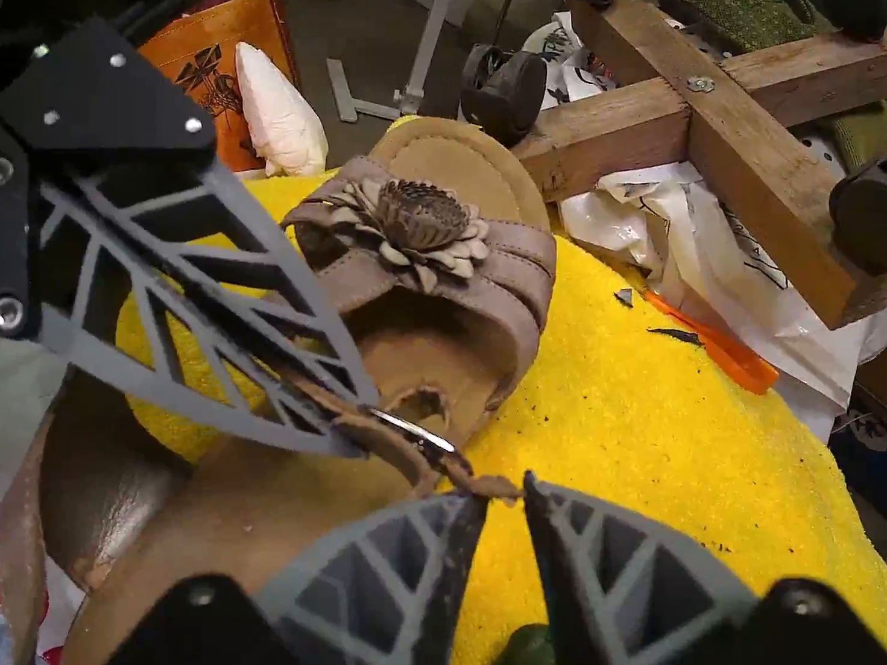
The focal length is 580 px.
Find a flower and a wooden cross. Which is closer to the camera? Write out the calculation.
Flower: at (427, 234), depth ≈ 19.1 cm
Wooden cross: at (728, 130), depth ≈ 32.2 cm
Comparison: 19.1 < 32.2
Answer: flower
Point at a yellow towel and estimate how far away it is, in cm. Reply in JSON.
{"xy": [620, 412], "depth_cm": 25.7}
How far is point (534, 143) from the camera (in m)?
0.332
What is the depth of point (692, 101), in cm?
34.0
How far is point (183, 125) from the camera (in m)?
0.097
